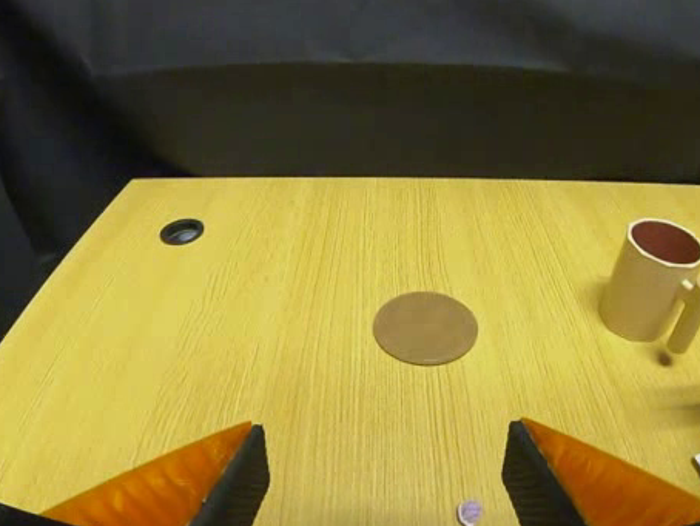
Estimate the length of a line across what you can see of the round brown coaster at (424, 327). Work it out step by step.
True span ~ 9.1 cm
Edges: (373, 321), (477, 335)
Span in pixels = sqrt((477 - 373)**2 + (335 - 321)**2) = 105 px
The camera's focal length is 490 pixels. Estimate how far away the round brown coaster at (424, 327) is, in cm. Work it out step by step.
Distance = focal length * true span / span in pixels = 490 * 9.1 / 105 = 42.5 cm
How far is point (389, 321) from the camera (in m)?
0.425
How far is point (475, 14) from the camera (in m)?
0.492
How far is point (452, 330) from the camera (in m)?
0.416
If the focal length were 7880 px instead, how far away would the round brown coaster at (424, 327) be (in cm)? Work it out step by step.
Distance = focal length * true span / span in pixels = 7880 * 9.1 / 105 = 682.9 cm
